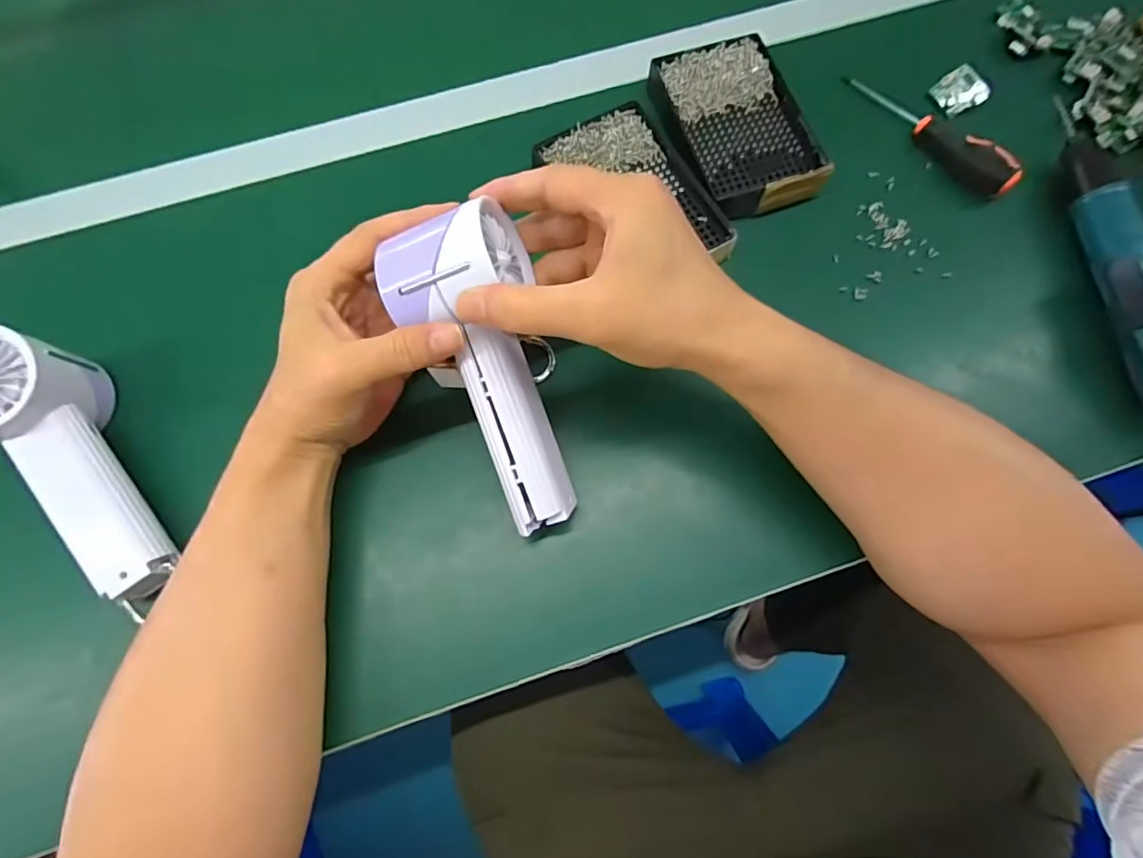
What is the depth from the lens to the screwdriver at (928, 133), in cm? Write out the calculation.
Edges: (844, 78), (1012, 189)
True span parallel to the image plane ≈ 14.9 cm
Apparent span = √((1012 − 844)² + (189 − 78)²) = 201 px
Focal length ≈ 530 px
Distance from the camera = focal length × true span / apparent span = 530 × 14.9 / 201 = 39.3 cm
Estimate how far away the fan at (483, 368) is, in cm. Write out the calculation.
Edges: (422, 223), (570, 518)
True span parallel to the image plane ≈ 17.5 cm
Apparent span = √((570 − 422)² + (518 − 223)²) = 330 px
Distance from the camera = focal length × true span / apparent span = 530 × 17.5 / 330 = 28.1 cm
